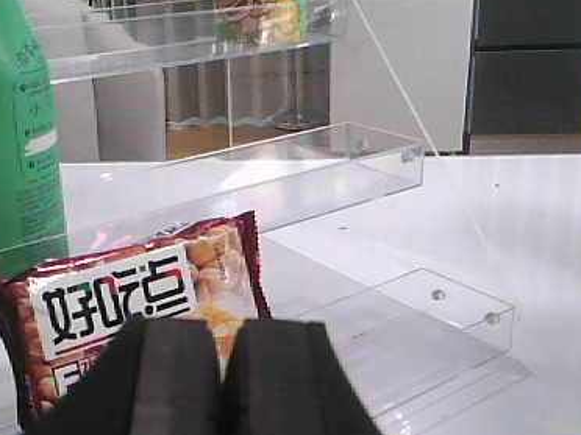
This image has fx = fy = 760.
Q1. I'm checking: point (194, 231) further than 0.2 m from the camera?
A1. yes

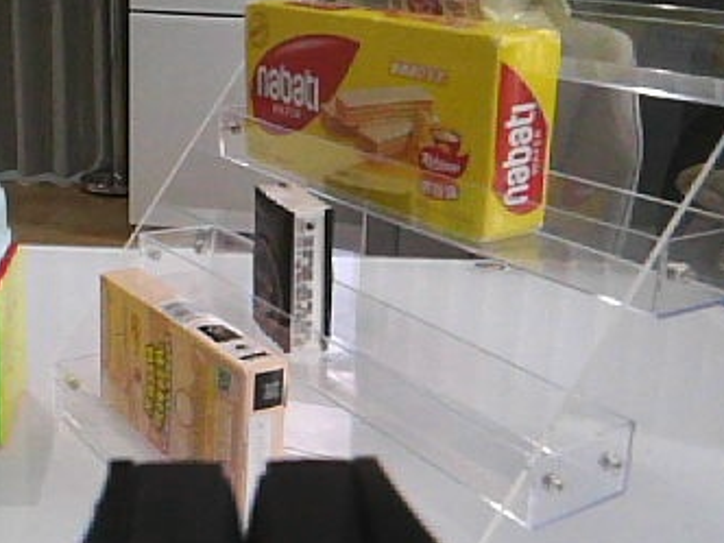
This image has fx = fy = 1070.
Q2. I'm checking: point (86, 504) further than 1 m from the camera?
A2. no

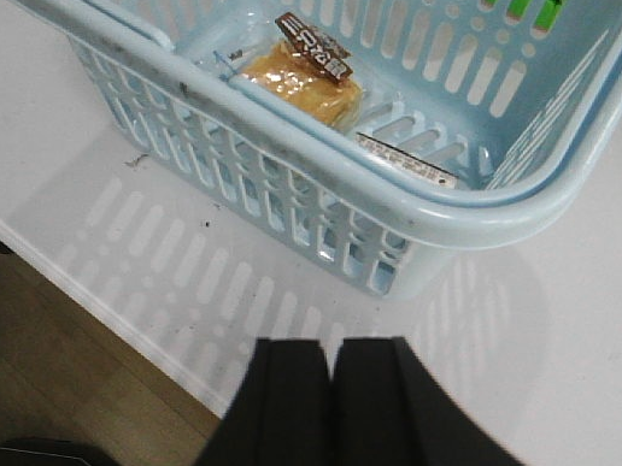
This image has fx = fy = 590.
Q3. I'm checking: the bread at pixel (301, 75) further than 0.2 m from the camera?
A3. yes

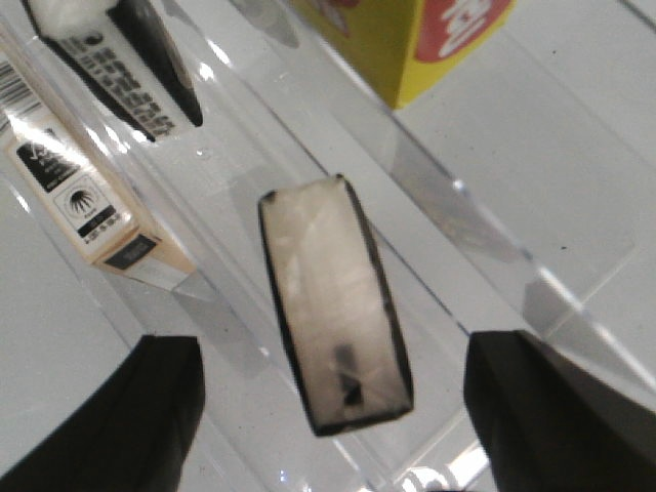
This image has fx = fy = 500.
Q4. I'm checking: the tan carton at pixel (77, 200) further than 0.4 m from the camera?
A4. no

